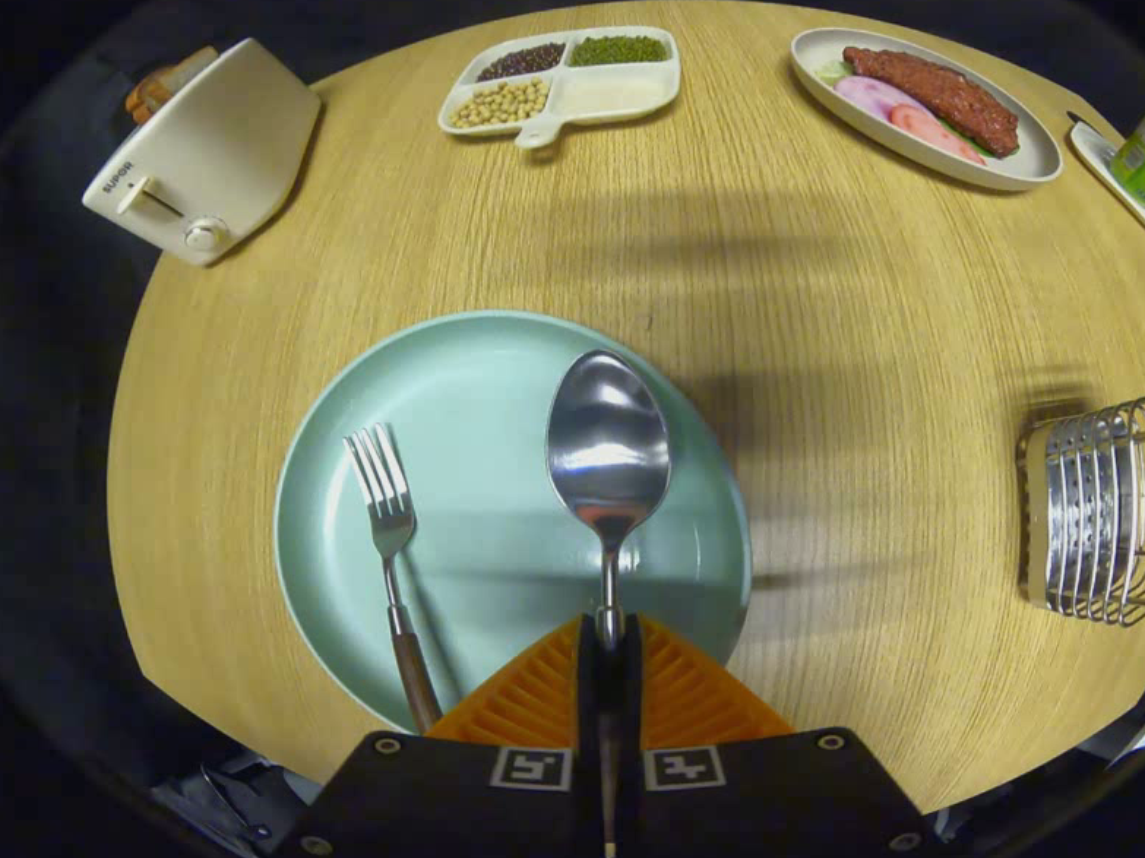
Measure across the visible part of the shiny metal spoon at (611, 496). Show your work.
Physical size ≈ 3.3 cm
Edge pixels: (569, 510), (668, 479)
Apparent size = sqrt((668 - 569)^2 + (510 - 479)^2) = 104 px
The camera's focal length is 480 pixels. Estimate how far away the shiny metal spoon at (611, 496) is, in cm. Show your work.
Distance from the camera = focal length * physical size / apparent size = 480 * 3.3 / 104 = 15.2 cm
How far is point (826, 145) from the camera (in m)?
0.213
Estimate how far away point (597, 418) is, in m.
0.151
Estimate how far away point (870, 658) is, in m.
0.165
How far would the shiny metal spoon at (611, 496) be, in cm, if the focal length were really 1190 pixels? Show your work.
Distance from the camera = focal length * physical size / apparent size = 1190 * 3.3 / 104 = 37.8 cm
